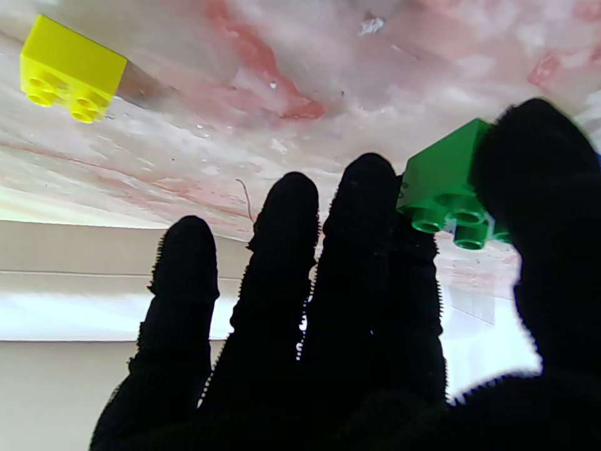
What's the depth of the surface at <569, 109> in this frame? Estimated at 13.1 centimeters.
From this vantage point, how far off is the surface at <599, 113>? Its depth is about 13.0 centimeters.
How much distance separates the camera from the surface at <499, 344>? The depth is 67.2 centimeters.
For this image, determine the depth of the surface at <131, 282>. The depth is 43.7 centimeters.
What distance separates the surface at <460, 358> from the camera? Looks like 63.5 centimeters.
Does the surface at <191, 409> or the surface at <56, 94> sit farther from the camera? That's the surface at <56, 94>.
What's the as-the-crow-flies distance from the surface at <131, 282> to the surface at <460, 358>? Roughly 58.1 centimeters.
